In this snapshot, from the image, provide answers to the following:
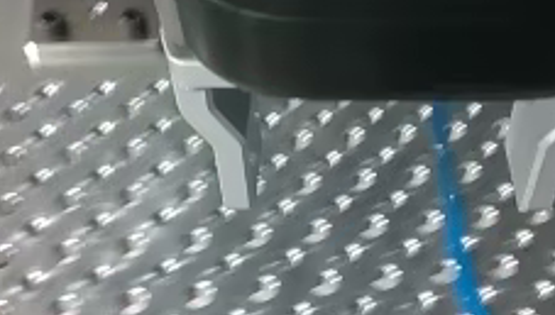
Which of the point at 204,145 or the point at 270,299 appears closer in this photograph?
the point at 270,299

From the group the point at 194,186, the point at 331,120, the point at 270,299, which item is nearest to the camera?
the point at 270,299

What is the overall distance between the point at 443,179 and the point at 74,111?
137 mm

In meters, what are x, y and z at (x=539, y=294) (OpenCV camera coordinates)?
(0.085, 0.045, 0.238)

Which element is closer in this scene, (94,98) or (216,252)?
(216,252)

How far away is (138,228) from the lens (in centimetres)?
24.9

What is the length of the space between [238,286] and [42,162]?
8.4 cm

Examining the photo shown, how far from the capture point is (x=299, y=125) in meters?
0.279

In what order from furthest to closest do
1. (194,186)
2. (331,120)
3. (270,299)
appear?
(331,120) → (194,186) → (270,299)

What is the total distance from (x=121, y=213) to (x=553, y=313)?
145mm

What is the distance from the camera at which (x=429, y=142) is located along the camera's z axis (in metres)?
0.276

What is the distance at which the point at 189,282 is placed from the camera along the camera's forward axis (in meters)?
0.237

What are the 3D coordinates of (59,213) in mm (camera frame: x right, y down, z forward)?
(-71, 19, 252)

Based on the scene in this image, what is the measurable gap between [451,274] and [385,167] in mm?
48

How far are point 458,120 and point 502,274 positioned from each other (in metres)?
0.067

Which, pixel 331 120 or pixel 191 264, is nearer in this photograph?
pixel 191 264

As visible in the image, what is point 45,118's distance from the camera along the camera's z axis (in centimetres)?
27.7

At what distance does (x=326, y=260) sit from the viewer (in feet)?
0.799

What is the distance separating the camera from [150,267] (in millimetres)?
240

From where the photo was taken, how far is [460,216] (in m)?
0.256

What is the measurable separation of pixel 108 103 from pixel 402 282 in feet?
0.416

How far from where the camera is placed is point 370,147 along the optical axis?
273 mm

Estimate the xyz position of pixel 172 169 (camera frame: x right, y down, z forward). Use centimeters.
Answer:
(-3.7, 0.4, 26.4)
